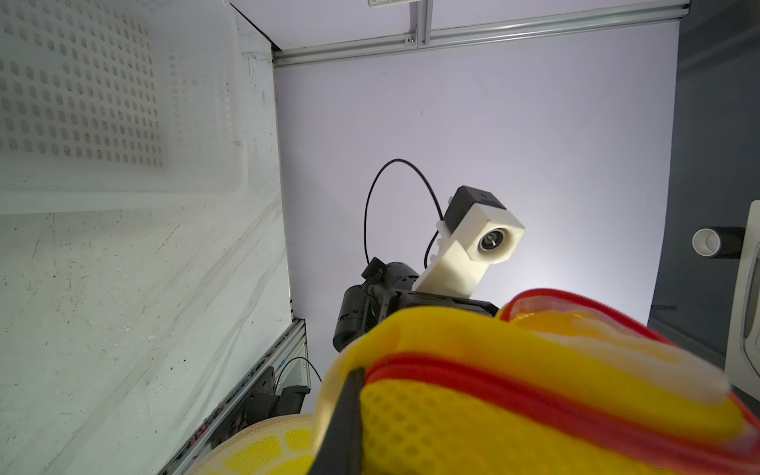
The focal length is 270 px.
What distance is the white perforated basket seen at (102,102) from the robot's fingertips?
428 millimeters
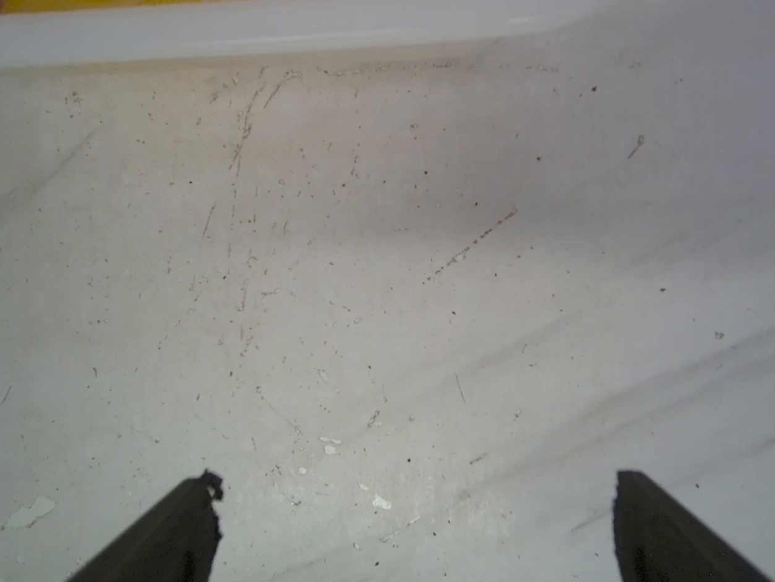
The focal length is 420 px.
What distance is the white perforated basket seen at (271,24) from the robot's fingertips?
118 millimeters
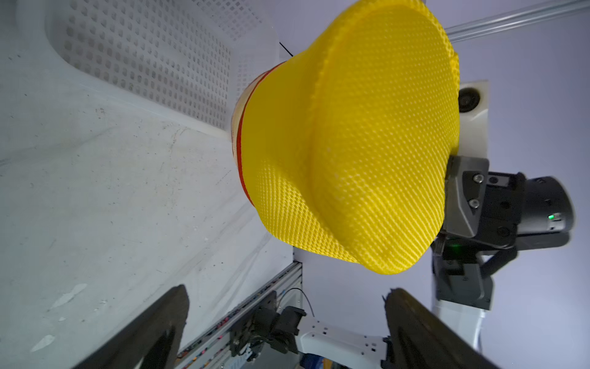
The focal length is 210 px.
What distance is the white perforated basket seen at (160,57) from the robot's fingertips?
402 millimeters
